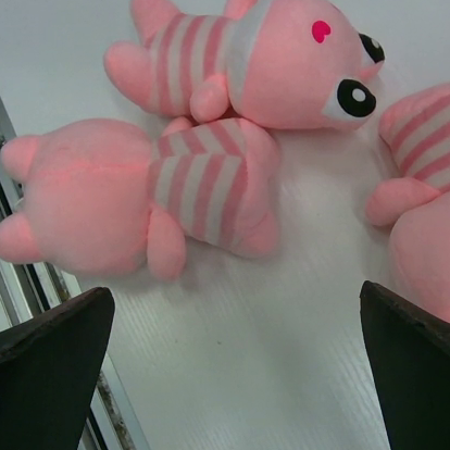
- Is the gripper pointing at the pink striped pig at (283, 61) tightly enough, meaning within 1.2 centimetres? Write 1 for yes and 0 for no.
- 0
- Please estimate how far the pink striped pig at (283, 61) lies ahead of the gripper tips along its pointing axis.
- 18.2 centimetres
